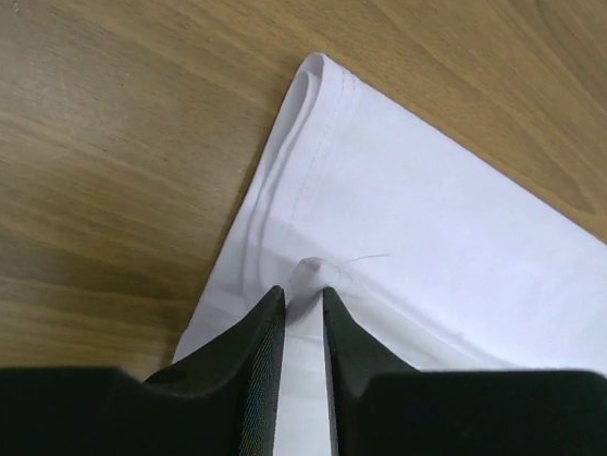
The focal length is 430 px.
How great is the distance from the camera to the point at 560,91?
0.26m

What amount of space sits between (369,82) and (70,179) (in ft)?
0.43

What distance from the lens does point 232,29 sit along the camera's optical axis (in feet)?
0.54

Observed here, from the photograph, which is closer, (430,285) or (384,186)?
(384,186)

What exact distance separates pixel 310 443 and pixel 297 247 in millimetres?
96

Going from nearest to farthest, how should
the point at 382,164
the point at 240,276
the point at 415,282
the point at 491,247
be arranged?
the point at 240,276
the point at 382,164
the point at 415,282
the point at 491,247

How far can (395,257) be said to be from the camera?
212 millimetres

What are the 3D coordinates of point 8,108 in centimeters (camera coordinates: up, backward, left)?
(3.7, -13.5, 9.1)

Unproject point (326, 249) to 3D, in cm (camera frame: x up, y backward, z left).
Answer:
(-1.0, -19.3, -1.1)

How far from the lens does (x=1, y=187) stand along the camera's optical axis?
0.14m

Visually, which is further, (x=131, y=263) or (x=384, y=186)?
(x=384, y=186)

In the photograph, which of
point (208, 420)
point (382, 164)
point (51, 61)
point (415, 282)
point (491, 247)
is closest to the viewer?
point (208, 420)

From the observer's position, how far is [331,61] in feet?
0.57

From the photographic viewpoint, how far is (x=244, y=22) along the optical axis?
0.17m

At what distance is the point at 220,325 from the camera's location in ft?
0.56

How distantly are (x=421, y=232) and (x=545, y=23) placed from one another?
0.15m

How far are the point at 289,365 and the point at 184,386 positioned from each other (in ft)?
0.41

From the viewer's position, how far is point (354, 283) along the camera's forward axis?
0.20 m

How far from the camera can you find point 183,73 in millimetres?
158

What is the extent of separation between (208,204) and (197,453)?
0.401ft

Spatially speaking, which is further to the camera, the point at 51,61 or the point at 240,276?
the point at 240,276

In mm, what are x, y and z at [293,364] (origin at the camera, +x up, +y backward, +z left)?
(-62, -190, 5)

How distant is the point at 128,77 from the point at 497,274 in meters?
0.22
